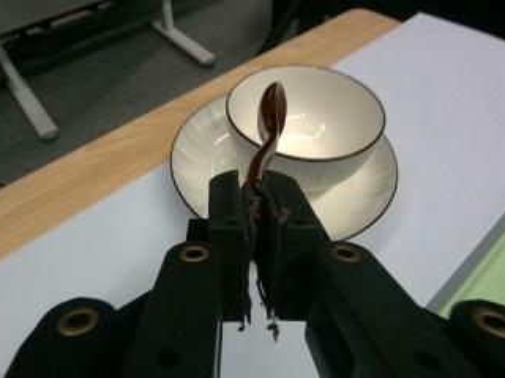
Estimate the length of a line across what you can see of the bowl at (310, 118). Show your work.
Physical size ≈ 11.6 cm
Edges: (242, 81), (369, 159)
Size in pixels = √((369 - 242)² + (159 - 81)²) = 149 px
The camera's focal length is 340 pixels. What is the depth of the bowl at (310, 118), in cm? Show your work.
Distance = focal length × physical size / size in pixels = 340 × 11.6 / 149 = 26.5 cm
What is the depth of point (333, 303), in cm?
6.4
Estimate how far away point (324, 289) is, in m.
0.069
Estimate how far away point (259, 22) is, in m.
1.798
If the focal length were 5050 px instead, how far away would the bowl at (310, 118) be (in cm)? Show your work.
Distance = focal length × physical size / size in pixels = 5050 × 11.6 / 149 = 393.2 cm
